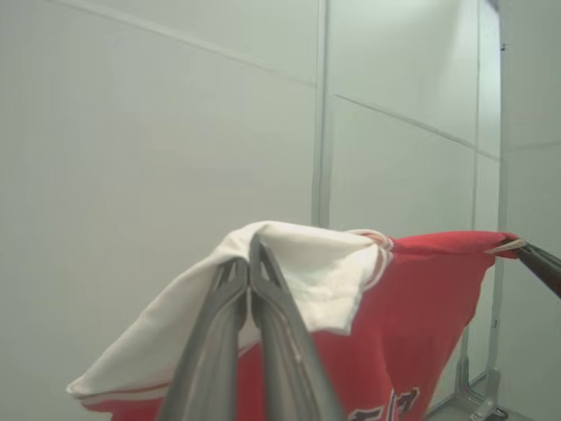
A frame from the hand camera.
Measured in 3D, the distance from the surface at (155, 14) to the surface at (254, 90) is 0.173 metres.
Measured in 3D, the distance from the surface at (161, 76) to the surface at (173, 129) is 0.073 metres.
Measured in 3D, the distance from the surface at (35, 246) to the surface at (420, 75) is 0.868 metres.
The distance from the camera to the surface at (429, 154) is 0.749 metres.
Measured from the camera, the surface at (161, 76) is 0.388 metres away.
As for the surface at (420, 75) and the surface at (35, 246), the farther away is the surface at (420, 75).
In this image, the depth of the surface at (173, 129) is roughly 0.397 metres.
